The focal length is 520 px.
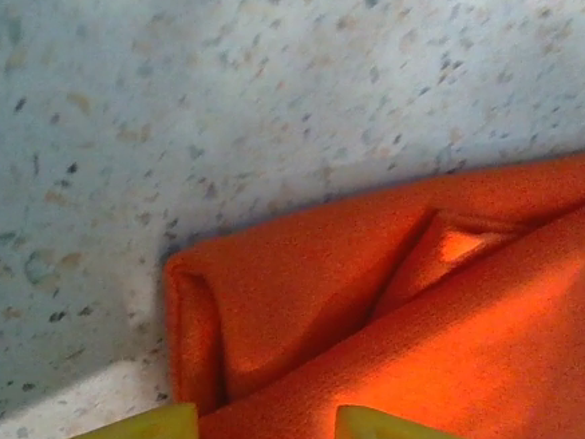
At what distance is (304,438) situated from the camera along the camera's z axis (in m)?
0.10

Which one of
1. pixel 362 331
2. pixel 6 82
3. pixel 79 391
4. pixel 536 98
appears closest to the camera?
pixel 6 82

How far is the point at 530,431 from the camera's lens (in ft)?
0.57

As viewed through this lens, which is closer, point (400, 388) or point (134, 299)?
point (134, 299)

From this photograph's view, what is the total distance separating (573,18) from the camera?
0.471ft

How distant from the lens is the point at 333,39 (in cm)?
10.0

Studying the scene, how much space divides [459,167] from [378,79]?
0.04 metres

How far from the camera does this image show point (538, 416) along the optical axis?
6.92 inches

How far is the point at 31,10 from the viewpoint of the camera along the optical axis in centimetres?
6.9

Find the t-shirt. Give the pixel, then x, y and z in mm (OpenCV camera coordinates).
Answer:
(459, 324), at (41, 26, 129)

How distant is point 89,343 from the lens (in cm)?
9.2

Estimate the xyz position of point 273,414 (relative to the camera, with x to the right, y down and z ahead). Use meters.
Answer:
(-0.004, 0.038, 0.100)

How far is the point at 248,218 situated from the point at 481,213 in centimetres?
6.4

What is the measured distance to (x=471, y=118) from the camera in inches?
5.25

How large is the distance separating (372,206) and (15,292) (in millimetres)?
73

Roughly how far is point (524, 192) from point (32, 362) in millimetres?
127

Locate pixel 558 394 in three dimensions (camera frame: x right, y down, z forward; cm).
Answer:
(9.0, 5.9, 17.9)

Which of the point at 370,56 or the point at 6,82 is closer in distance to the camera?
the point at 6,82
